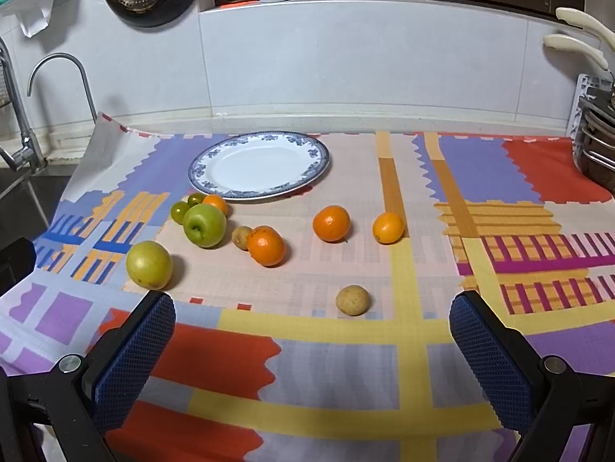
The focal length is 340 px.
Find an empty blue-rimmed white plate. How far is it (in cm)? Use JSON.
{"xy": [308, 145], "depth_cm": 55.5}
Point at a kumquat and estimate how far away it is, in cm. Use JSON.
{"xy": [388, 228], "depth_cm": 34.7}
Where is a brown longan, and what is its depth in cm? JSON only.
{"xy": [353, 300], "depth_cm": 27.2}
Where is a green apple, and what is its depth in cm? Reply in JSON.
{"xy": [204, 225], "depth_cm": 34.4}
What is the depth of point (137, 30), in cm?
53.2
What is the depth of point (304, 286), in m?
0.314
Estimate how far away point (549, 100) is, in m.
0.512
